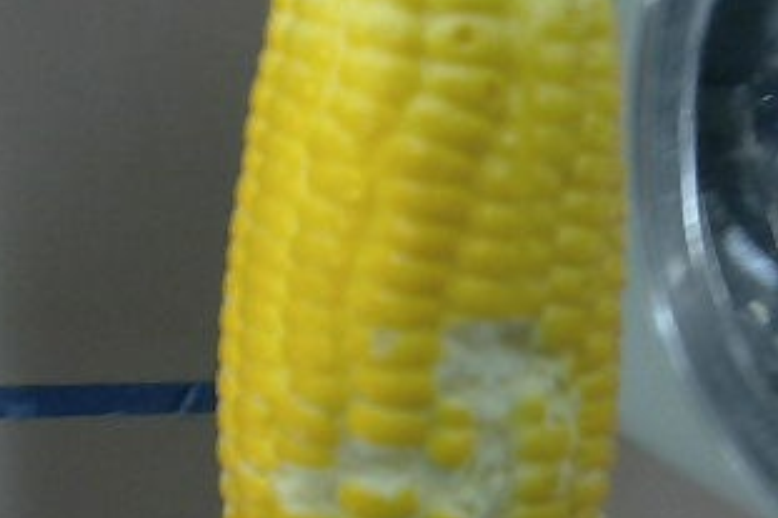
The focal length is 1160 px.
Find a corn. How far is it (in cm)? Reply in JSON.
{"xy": [419, 364], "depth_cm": 12.9}
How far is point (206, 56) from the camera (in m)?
0.351
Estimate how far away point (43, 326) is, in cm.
35.3
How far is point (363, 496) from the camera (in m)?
0.131
